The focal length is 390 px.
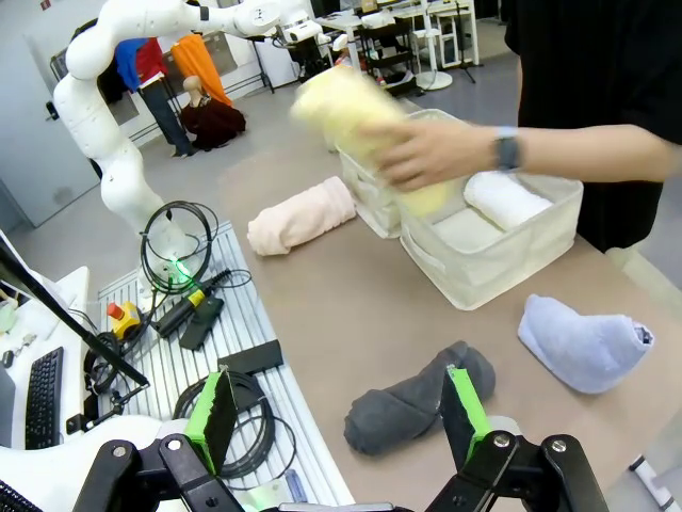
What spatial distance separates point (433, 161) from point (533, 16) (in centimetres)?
38.8

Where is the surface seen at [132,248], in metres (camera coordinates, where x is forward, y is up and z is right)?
(2.581, 0.119, -1.555)

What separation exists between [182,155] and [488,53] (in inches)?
136.89

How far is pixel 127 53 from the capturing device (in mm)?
2723

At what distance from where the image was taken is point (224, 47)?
3.722 meters

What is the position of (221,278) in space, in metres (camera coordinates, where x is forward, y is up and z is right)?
(0.999, -0.040, -0.323)

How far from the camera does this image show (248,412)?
0.728 meters

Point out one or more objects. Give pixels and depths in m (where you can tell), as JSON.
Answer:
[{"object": "control box", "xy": [182, 309], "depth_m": 0.931}, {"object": "dark grey roll", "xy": [418, 397], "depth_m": 0.461}, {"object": "yellow rolled towel", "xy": [347, 106]}, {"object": "pale pink roll", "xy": [302, 214], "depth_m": 0.766}, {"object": "light blue cone", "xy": [582, 341], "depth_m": 0.411}, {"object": "white rolled towel", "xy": [505, 197], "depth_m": 0.683}]

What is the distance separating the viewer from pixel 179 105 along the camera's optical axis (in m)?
3.416

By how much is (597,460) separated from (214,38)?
4595 mm

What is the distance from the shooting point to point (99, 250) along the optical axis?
2.698m

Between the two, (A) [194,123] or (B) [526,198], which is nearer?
(B) [526,198]

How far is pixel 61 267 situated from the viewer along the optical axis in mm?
2706

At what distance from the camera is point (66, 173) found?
3.422 m

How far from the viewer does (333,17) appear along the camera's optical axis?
3235 millimetres

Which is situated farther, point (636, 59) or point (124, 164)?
point (124, 164)

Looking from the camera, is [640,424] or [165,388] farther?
[165,388]

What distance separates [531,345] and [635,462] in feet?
0.833
